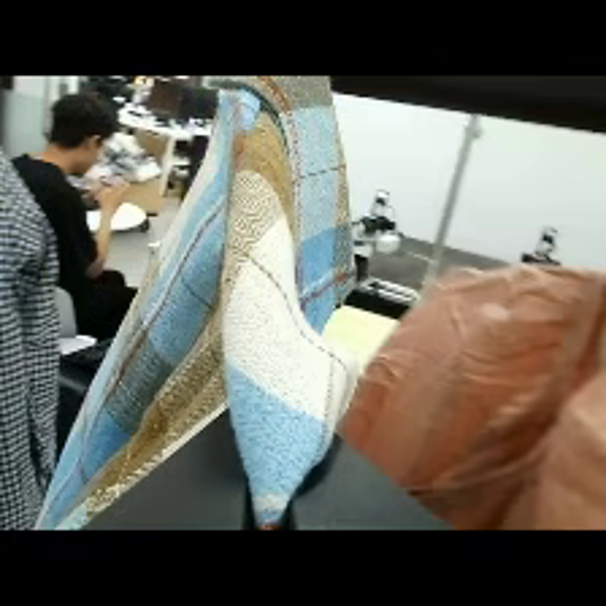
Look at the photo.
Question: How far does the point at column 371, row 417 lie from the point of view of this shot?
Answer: 50.9 centimetres

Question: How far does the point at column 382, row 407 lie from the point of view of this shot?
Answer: 50.1 centimetres

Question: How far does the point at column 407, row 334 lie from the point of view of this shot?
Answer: 51.3 centimetres

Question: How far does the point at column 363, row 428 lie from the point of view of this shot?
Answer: 51.4 centimetres

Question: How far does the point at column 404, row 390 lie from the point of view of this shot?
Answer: 48.2 centimetres

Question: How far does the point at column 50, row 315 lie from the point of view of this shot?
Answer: 90.9 centimetres

